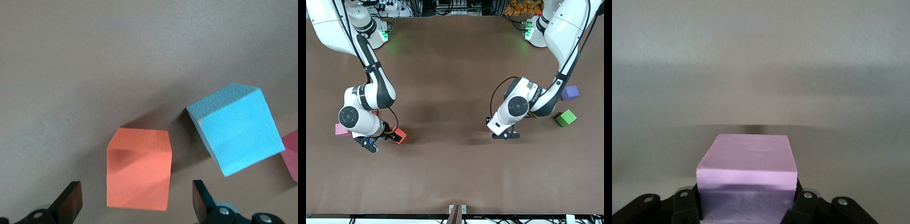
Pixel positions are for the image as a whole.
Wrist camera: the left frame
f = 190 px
[INFO] the tilted sky-blue block at (x=236, y=128) depth value (centimeters): 16.2
[INFO] the orange block at (x=139, y=174) depth value (centimeters): 17.2
[INFO] pixel (x=22, y=131) depth value (centimeters): 23.0
[INFO] pixel (x=289, y=70) depth value (centimeters): 20.5
[INFO] pixel (x=101, y=165) depth value (centimeters): 23.7
[INFO] pixel (x=224, y=220) depth value (centimeters): 9.6
[INFO] distance from camera to pixel (x=162, y=41) (centimeters): 20.2
[INFO] pixel (x=148, y=78) distance from viewpoint (centimeters): 21.2
